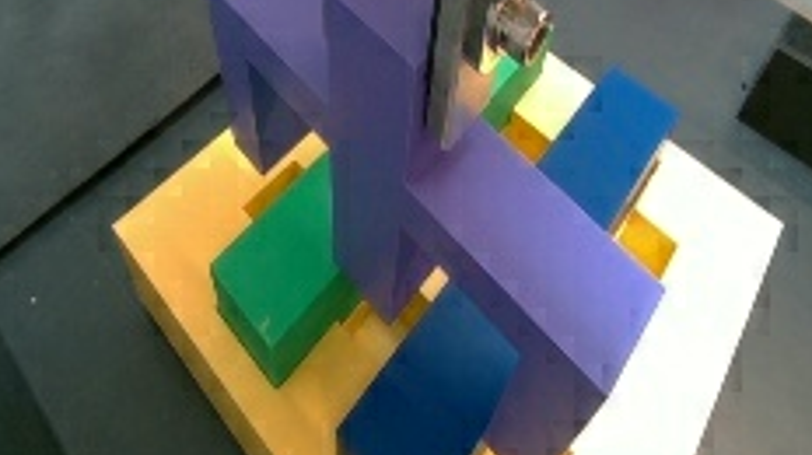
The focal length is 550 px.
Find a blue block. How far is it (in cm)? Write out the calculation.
Pixel: (411, 442)
Edge pixels: (370, 393), (478, 450)
Apparent size = √((478 − 370)² + (450 − 393)²) = 122 px
Actual size ≈ 3.8 cm
Distance from the camera = focal length × actual size / apparent size = 550 × 3.8 / 122 = 17.1 cm
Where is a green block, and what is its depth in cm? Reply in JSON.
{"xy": [281, 285], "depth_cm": 20.9}
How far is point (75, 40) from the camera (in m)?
0.32
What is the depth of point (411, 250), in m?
0.18
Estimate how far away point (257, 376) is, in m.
0.22
